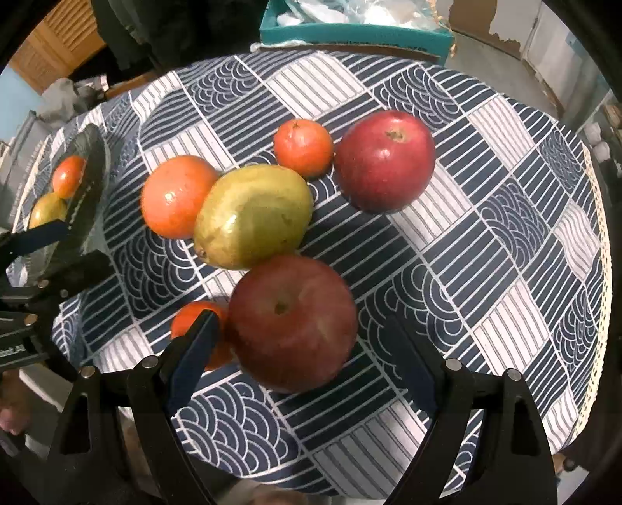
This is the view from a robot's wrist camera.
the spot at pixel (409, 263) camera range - 6.3 inches.
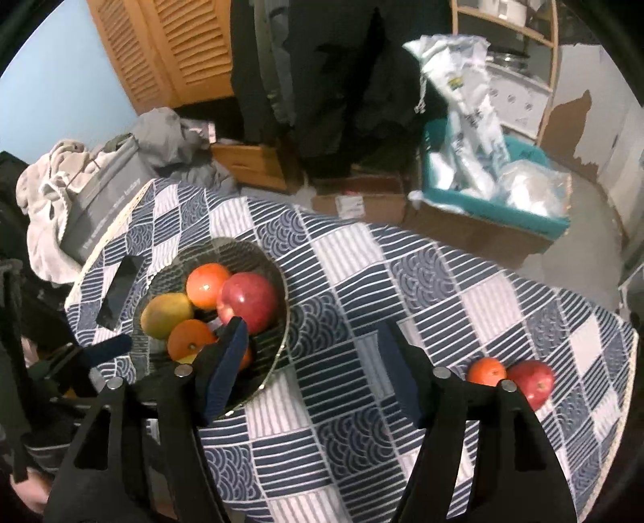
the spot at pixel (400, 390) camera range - 3.1 inches.
